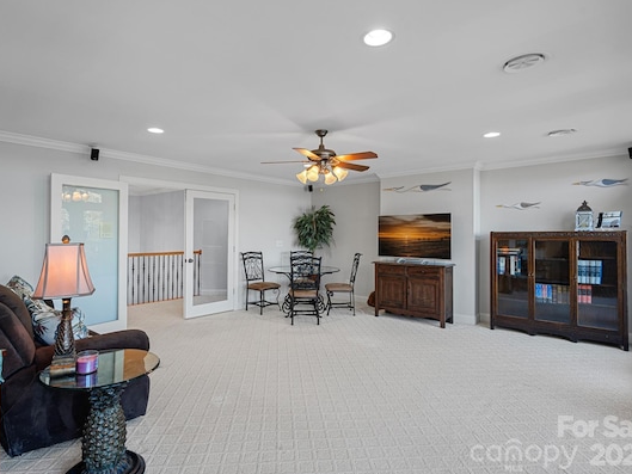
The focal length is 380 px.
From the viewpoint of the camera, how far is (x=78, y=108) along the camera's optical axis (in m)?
3.19

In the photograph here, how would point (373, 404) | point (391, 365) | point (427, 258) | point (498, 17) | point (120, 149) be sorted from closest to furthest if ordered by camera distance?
point (498, 17) < point (373, 404) < point (391, 365) < point (120, 149) < point (427, 258)

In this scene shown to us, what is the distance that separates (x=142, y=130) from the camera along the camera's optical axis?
12.9 ft

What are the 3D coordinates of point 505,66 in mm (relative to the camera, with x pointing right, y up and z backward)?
(1223, 1106, -2471)

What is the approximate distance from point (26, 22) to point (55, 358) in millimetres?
1858

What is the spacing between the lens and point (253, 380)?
3.42m

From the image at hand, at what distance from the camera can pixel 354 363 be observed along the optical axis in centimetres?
391

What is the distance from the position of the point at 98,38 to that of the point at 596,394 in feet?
14.7

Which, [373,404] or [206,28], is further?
[373,404]

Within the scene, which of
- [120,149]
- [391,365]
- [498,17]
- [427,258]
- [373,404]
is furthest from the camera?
[427,258]

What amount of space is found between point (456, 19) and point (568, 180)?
418 centimetres

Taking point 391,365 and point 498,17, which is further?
point 391,365

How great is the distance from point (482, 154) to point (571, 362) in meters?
2.66

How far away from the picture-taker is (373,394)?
3.16 metres

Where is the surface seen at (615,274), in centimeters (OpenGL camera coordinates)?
(348, -43, -456)

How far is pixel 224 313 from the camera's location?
6.20 m

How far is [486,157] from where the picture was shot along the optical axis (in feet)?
17.2

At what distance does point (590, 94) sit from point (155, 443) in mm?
4020

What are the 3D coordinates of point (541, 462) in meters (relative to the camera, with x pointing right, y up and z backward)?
(1.32, -1.32, -2.29)

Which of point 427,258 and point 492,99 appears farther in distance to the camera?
point 427,258

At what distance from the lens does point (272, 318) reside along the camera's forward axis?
5.94 metres

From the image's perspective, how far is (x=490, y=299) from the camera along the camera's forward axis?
5.42 m

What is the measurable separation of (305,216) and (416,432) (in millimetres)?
5258
